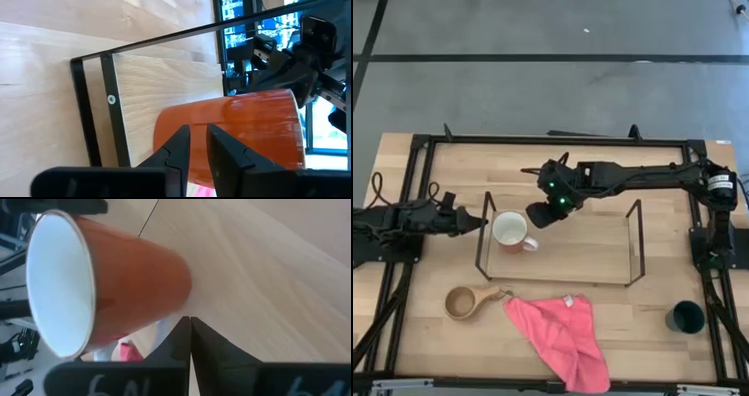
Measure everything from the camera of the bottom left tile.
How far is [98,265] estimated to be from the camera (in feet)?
0.331

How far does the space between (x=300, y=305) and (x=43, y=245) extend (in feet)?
0.634

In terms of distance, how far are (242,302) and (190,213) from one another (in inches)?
4.09

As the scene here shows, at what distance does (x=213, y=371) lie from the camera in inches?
2.66

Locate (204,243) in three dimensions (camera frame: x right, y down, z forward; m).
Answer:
(0.029, -0.053, 0.177)

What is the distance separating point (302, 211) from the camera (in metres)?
0.161

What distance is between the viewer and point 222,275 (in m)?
0.170

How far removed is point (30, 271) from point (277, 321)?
200 millimetres

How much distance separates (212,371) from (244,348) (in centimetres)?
11.3

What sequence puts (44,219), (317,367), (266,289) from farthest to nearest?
(266,289)
(44,219)
(317,367)

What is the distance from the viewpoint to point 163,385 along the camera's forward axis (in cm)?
3.6

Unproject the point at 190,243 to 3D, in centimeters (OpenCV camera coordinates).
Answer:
(1.5, -5.6, 18.5)

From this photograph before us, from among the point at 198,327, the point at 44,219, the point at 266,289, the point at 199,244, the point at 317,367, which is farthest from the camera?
the point at 199,244

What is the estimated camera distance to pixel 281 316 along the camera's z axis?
146mm

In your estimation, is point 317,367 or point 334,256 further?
point 334,256

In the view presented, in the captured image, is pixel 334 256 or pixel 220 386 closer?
pixel 220 386

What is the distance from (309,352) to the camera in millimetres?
137

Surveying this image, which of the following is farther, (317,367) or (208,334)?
(208,334)

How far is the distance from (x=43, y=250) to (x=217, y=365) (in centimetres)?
13.4

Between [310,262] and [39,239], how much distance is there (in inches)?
8.77

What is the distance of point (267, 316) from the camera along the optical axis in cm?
15.2

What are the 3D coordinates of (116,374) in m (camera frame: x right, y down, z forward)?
(-0.012, 0.015, 0.035)

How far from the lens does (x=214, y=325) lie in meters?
0.183
